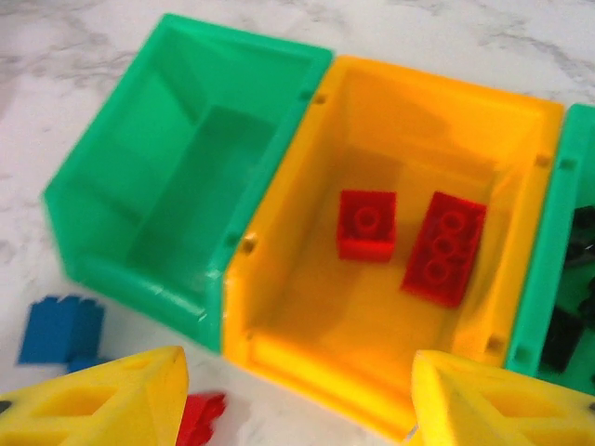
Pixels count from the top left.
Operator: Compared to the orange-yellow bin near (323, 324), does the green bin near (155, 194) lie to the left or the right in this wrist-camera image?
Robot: left
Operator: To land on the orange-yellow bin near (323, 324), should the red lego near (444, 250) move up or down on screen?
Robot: down
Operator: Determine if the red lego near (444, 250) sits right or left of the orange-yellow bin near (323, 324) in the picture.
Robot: right
